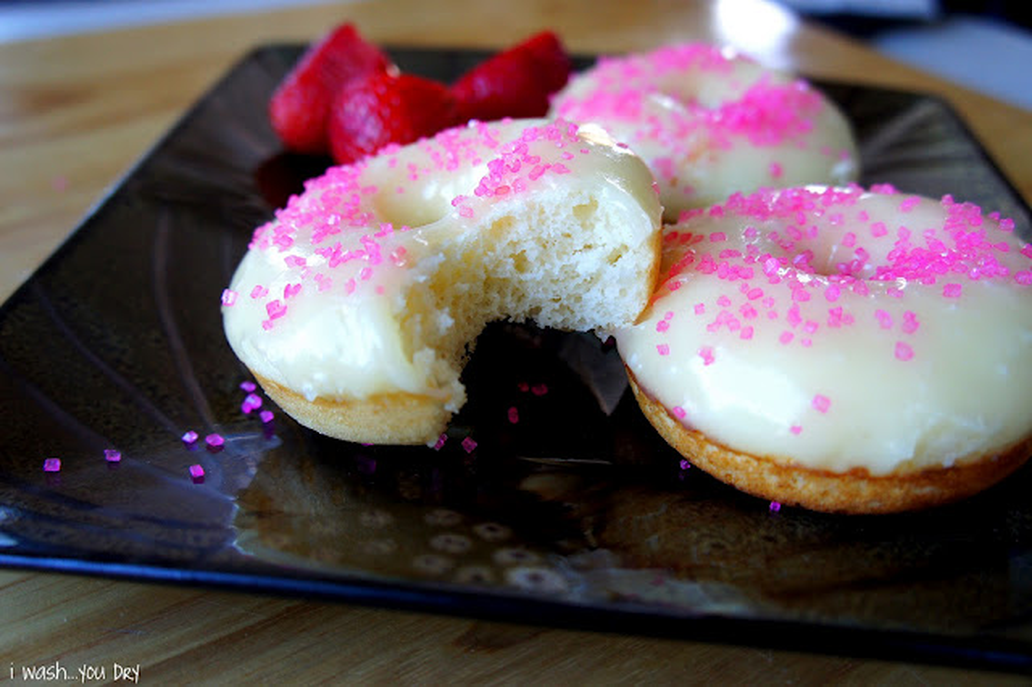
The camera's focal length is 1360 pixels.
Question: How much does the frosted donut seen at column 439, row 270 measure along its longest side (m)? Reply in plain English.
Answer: In the real world, the longest dimension of the frosted donut seen at column 439, row 270 is about 0.074 m.

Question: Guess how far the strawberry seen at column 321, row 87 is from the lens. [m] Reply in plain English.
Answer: The strawberry seen at column 321, row 87 has a depth from the camera of 0.316 m.

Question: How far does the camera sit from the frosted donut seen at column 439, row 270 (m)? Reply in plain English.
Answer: Judging by eye, the frosted donut seen at column 439, row 270 is 0.223 m from the camera.

